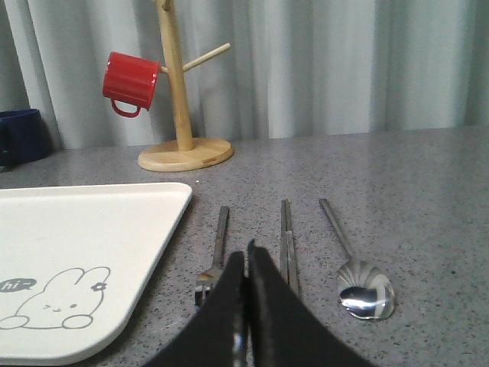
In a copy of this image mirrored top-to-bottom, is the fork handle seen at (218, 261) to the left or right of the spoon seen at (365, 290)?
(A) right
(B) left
(B)
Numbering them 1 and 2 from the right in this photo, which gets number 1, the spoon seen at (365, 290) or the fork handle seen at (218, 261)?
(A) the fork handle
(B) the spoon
(B)
